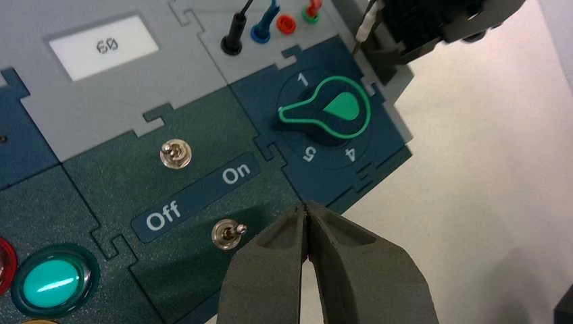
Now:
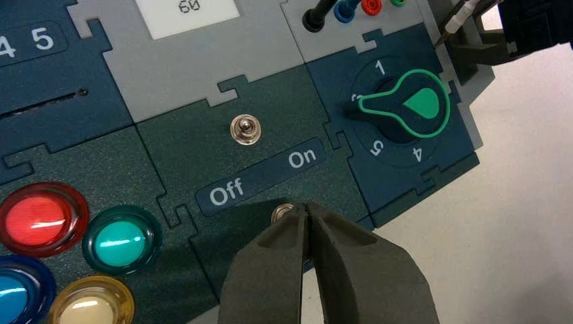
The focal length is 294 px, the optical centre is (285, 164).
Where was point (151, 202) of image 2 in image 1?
[85, 237]
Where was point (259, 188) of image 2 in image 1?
[196, 208]
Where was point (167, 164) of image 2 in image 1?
[99, 197]
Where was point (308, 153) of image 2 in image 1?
[241, 168]
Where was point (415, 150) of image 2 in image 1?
[348, 151]
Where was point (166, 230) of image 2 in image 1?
[103, 262]
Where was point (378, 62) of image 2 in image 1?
[299, 75]
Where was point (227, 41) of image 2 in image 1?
[148, 74]
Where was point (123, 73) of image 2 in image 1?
[44, 116]
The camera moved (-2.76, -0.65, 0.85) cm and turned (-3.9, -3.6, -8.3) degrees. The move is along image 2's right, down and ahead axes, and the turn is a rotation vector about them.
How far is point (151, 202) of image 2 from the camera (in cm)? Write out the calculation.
Same point in image 1: (85, 237)
Lens distortion: small
Without the rotation = (85, 237) rotated by (3.9, 3.6, 8.3) degrees = (106, 187)
Disparity in x = 106 − 151 = -45 px
Pixels from centre = 106 − 285 = -179 px
Depth = (focal length × move right − pixels from centre × move ahead) ÷ disparity = (294 × (-2.76) − (-179) × 0.85) ÷ (-45) = (-811.44 − (-152.15)) ÷ (-45) = -659.29 ÷ (-45) = 14.7 cm
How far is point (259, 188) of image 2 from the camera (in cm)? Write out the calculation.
Same point in image 1: (196, 208)
Lens distortion: small
Without the rotation = (196, 208) rotated by (3.9, 3.6, 8.3) degrees = (212, 176)
Disparity in x = 212 − 259 = -47 px
Pixels from centre = 212 − 285 = -73 px
Depth = (focal length × move right − pixels from centre × move ahead) ÷ disparity = (294 × (-2.76) − (-73) × 0.85) ÷ (-47) = (-811.44 − (-62.05)) ÷ (-47) = -749.39 ÷ (-47) = 15.9 cm
